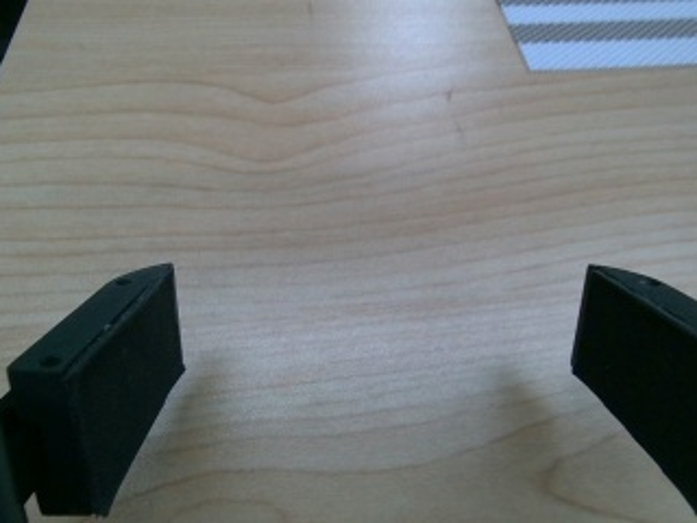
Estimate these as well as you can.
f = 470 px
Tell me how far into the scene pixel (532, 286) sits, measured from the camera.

around 12.2 cm

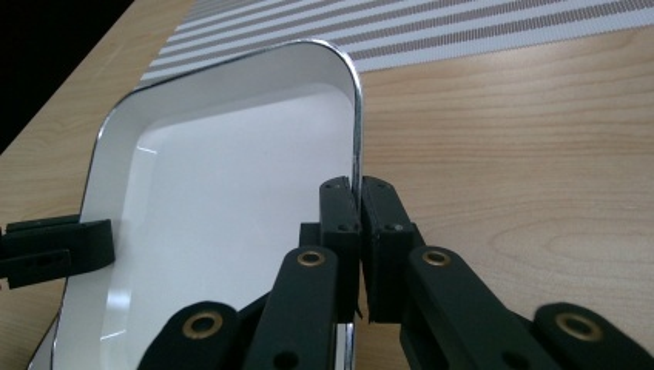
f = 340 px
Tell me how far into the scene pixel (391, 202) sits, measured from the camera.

around 8.6 cm

